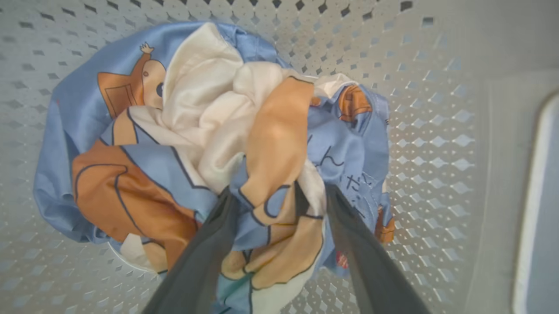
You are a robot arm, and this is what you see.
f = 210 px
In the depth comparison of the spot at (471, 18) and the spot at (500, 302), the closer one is the spot at (471, 18).
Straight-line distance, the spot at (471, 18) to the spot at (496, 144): nine centimetres.
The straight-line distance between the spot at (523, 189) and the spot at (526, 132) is four centimetres.
